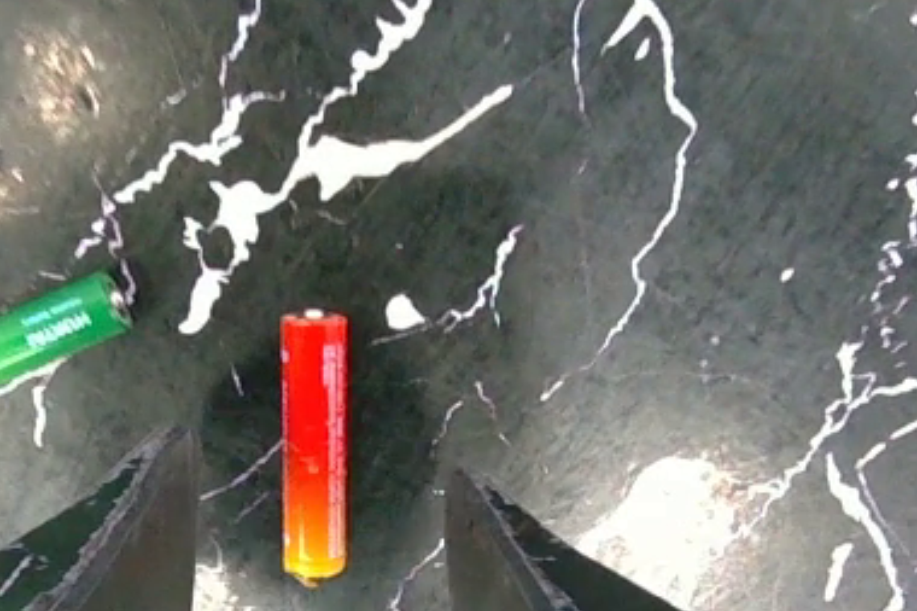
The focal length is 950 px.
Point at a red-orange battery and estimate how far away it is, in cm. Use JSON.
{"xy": [314, 339], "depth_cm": 14.8}
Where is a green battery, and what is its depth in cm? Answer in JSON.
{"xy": [63, 322], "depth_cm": 14.6}
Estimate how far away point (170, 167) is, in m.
0.150
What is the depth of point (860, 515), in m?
0.165
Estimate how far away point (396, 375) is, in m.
0.158
